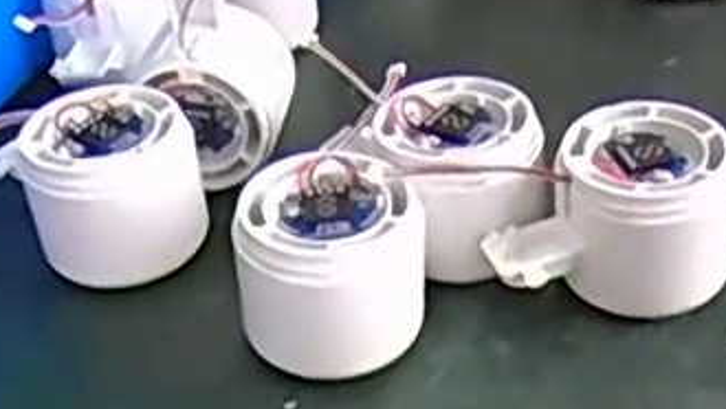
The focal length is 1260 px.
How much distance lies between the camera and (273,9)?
0.545m

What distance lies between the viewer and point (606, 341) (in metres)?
0.401

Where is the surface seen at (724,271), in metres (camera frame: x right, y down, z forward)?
(0.116, 0.022, 0.398)

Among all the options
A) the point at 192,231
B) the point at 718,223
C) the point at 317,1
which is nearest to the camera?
the point at 718,223

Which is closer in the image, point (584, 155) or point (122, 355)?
point (584, 155)

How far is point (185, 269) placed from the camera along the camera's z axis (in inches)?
17.53

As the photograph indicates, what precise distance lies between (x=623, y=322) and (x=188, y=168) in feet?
0.518

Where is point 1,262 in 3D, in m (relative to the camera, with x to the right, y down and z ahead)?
(-0.130, 0.021, 0.468)

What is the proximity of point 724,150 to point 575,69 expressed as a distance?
165 millimetres

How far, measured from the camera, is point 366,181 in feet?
1.304

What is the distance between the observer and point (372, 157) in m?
0.410

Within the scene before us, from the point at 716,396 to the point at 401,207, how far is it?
11.2cm

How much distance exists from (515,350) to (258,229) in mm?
93

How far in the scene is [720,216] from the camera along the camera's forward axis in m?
0.387

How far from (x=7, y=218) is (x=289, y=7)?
15.3 cm

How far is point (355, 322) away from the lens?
0.381m

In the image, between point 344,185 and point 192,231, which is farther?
point 192,231

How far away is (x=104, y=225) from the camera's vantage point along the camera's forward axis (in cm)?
43.4

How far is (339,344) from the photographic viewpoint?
1.264 ft

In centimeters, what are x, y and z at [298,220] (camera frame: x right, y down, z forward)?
(-2.0, 0.5, 38.8)

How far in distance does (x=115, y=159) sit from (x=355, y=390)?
0.111 meters

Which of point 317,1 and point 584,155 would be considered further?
point 317,1

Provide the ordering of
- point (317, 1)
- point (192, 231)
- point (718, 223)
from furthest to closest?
point (317, 1) > point (192, 231) > point (718, 223)
